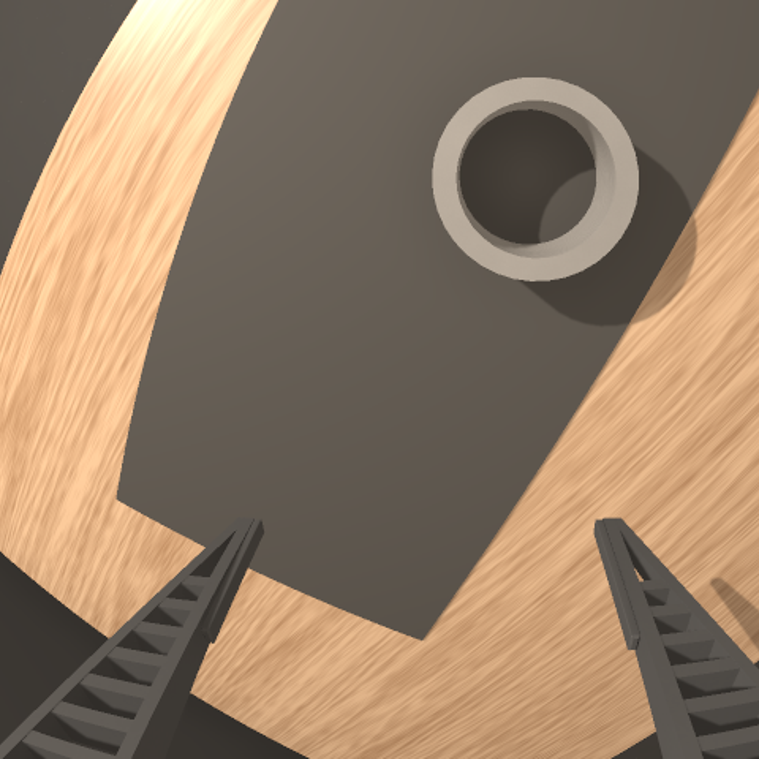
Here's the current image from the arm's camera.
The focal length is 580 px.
| jaw tip to the roll of tape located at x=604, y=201 distance | 21.0cm |
| sideways and up-down fingertip shift to point x=694, y=565 | right: 18.3cm / down: 20.0cm |
| point x=453, y=67 relative offset (hand frame) | right: 0.3cm / up: 12.9cm / forward: 21.9cm |
| point x=694, y=565 along-axis offset from the fingertips | 21.1cm |
